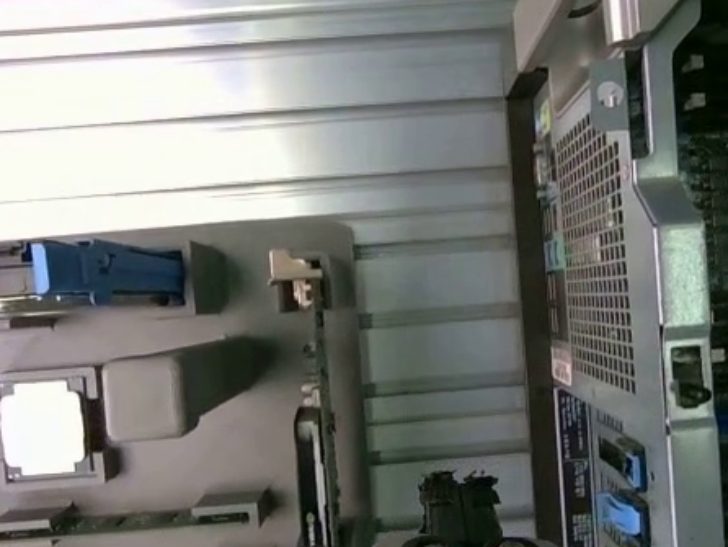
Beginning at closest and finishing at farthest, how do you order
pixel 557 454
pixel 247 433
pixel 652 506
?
1. pixel 652 506
2. pixel 557 454
3. pixel 247 433

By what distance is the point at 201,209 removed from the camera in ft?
1.242

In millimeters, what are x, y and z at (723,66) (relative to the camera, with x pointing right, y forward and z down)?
(196, 338, -113)

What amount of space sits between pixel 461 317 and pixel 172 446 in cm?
17.9

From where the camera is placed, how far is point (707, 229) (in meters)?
0.340

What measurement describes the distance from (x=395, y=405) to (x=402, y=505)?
58 millimetres

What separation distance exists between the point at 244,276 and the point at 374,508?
153 mm

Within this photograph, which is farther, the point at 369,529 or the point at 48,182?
the point at 48,182

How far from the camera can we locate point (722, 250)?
1.114ft

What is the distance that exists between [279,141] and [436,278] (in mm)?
118

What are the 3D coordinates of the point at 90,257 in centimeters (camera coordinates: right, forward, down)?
(-9.6, 23.7, -0.5)

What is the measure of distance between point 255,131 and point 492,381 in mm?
196

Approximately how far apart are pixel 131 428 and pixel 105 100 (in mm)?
228

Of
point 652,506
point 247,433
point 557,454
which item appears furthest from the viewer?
point 247,433

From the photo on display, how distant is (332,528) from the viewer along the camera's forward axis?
29.2cm

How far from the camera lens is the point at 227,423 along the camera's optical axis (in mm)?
367

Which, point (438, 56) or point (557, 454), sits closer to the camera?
point (557, 454)

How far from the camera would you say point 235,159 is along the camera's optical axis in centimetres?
37.8

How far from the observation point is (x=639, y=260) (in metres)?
0.211

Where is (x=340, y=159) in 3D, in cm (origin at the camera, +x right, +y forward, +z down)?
(-1.3, 37.3, -6.5)

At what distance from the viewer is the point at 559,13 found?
25.0cm

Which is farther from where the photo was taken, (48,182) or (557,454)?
(48,182)

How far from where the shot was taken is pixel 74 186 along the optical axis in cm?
38.5
